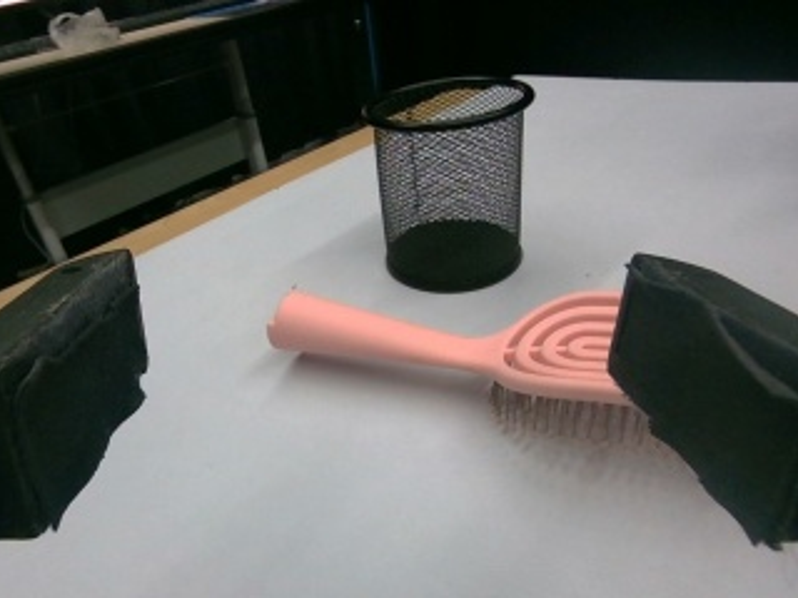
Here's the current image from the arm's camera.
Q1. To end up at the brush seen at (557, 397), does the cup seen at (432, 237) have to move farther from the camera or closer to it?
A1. closer

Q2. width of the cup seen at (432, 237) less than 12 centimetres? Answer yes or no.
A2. yes

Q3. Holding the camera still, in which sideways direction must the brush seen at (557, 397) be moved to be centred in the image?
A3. left

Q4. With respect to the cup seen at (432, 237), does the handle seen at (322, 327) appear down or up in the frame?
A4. down

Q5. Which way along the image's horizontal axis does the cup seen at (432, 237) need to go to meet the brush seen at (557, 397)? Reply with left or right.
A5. right

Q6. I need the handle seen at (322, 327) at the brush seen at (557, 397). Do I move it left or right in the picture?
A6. right

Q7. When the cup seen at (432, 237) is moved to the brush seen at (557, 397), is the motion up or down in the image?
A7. down

